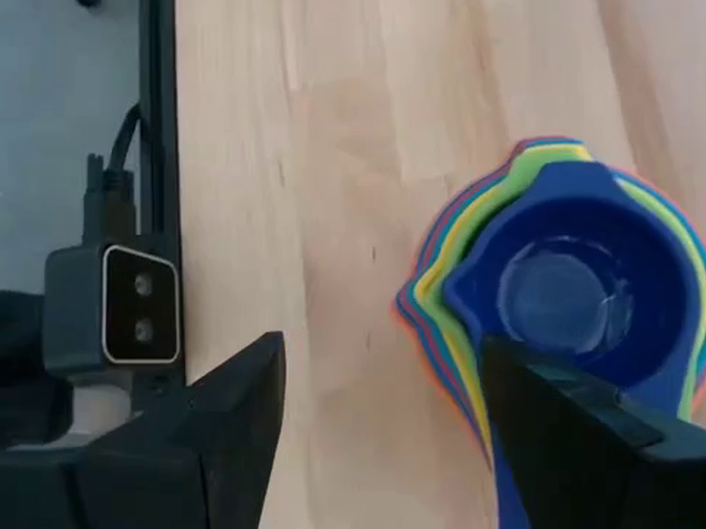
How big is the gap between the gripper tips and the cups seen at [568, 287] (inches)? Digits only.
2.1
